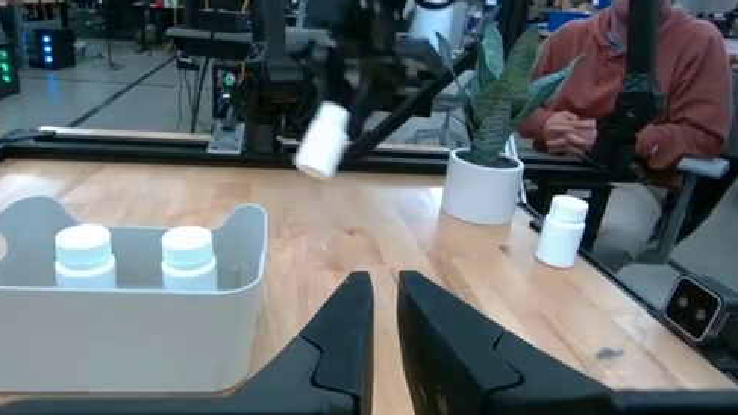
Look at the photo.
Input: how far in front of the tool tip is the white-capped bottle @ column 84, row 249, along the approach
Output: Around 21.5 cm
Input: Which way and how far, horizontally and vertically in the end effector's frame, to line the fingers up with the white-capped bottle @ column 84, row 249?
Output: 18.9 cm left and 9.5 cm down
